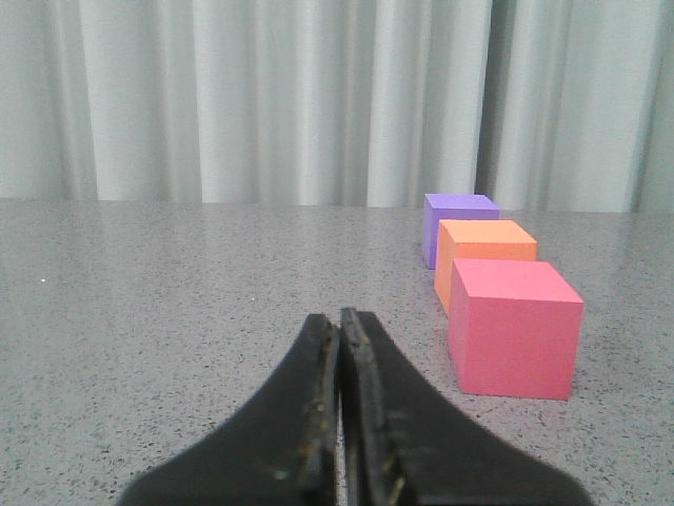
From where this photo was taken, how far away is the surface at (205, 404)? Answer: 11.2 inches
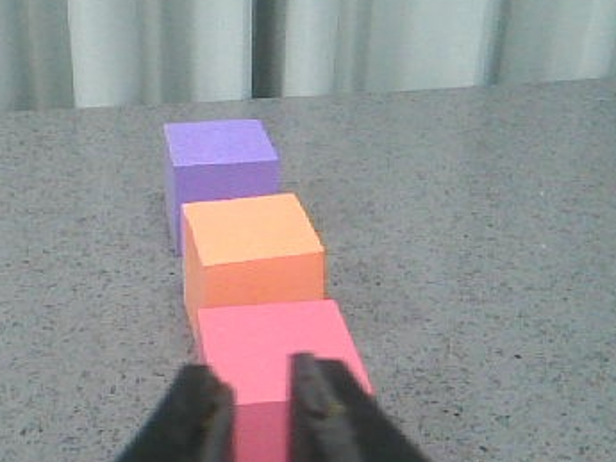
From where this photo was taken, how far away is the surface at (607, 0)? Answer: 30.8 inches
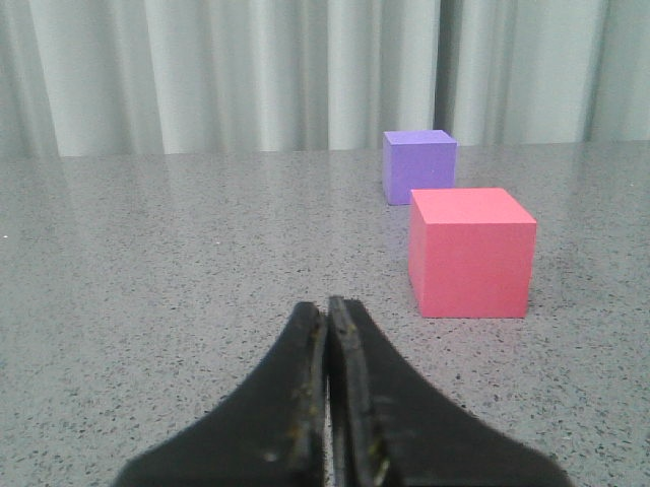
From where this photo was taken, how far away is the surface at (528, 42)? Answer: 26.9 inches
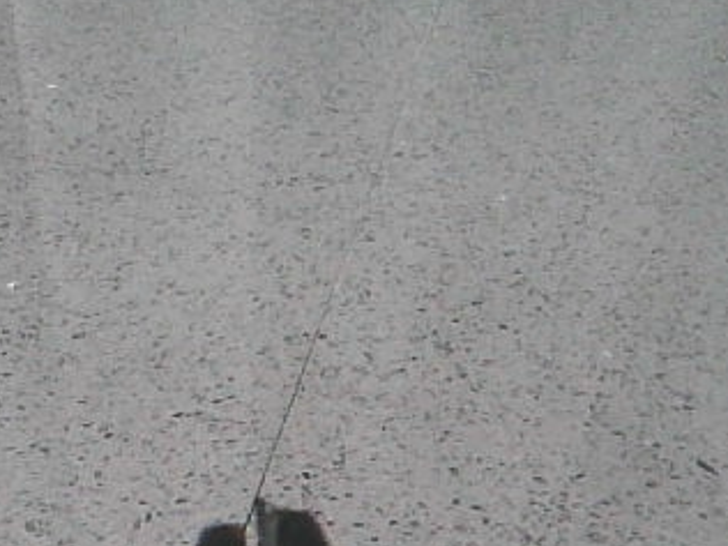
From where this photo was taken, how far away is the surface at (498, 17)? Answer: 23.4 inches
